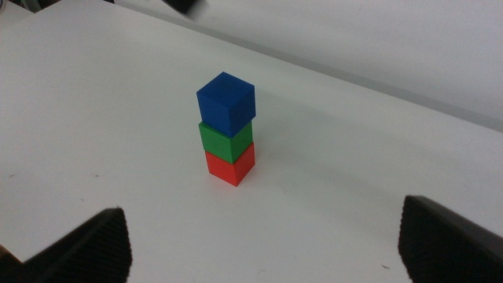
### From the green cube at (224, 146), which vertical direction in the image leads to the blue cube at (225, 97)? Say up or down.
up

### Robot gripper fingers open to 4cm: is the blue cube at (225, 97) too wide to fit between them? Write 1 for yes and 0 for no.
1

